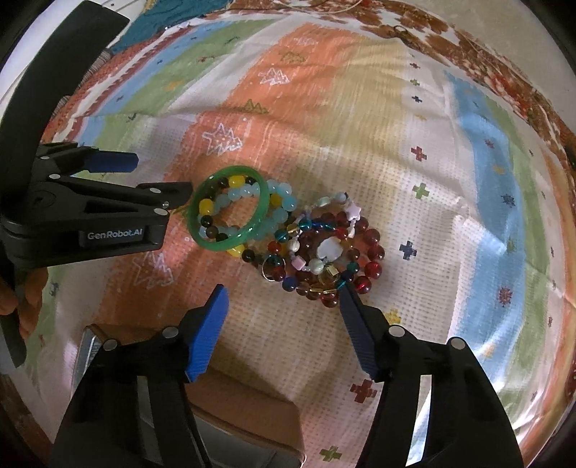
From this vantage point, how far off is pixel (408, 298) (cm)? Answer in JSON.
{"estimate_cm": 15}
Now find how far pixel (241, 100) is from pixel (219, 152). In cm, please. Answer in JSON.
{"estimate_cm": 9}
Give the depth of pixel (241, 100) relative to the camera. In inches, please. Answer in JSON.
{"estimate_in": 9}
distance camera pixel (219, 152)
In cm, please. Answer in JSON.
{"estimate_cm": 20}
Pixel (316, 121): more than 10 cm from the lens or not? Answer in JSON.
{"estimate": true}
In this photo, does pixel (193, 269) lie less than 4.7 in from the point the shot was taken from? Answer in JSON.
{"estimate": false}
